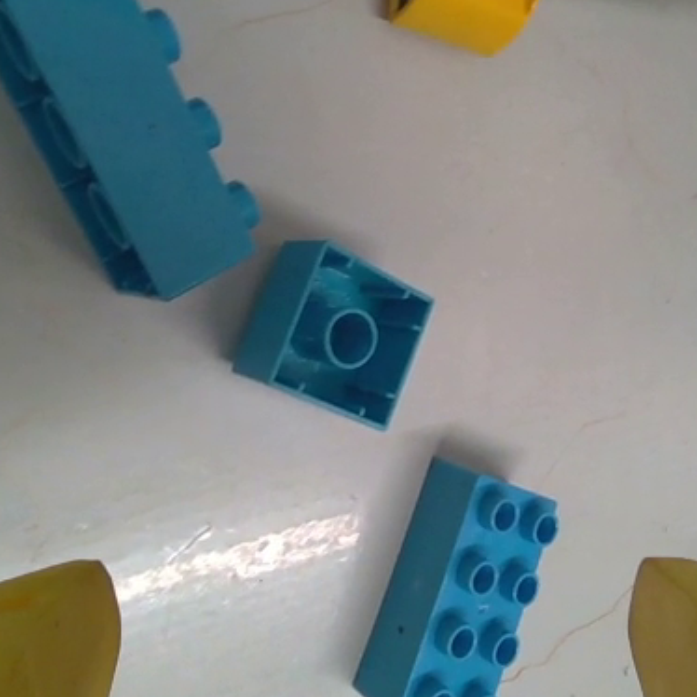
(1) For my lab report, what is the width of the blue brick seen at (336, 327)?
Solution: ~3.6 cm
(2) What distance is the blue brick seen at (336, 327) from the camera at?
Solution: ~15.7 cm
